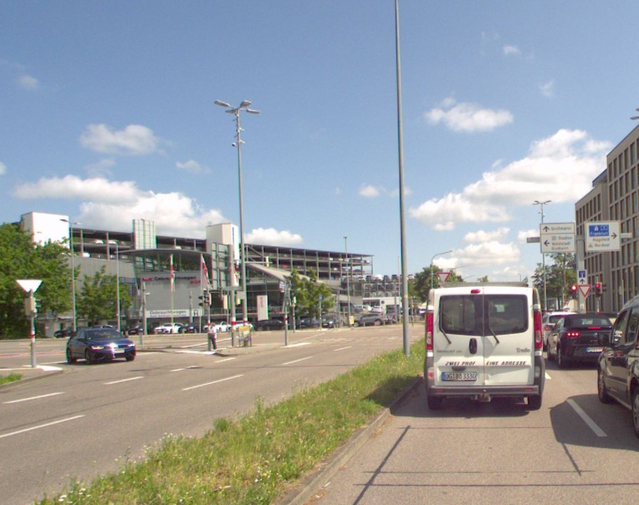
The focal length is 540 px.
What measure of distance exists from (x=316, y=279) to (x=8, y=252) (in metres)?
32.7

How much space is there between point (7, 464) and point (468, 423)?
5308 mm

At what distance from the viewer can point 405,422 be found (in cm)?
742

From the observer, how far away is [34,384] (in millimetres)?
18494

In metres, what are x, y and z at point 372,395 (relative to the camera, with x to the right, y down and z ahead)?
(0.92, 2.33, 8.86)

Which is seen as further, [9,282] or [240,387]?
[9,282]

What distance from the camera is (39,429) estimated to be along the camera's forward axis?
946 cm

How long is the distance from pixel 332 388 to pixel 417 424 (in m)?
3.28

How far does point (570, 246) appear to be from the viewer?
28.9 metres

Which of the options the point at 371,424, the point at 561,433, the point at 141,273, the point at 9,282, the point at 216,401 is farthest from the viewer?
the point at 141,273

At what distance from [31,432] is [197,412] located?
7.03ft

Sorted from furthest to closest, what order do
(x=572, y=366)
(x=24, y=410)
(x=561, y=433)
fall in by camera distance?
(x=572, y=366) → (x=24, y=410) → (x=561, y=433)

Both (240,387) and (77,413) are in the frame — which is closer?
(77,413)

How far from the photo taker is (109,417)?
10.2 m

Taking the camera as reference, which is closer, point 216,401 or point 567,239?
point 216,401

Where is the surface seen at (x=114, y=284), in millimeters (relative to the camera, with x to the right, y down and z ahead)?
(-21452, 3964, 70459)

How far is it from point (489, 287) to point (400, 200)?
8992 millimetres

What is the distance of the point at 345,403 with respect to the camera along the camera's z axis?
8.51m

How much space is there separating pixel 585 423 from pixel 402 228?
10457mm

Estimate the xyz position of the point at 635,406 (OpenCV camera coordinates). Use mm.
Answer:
(3866, 1840, 5734)

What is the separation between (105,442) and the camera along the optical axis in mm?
7754

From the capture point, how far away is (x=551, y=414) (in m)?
7.24

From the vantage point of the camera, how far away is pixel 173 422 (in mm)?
8760
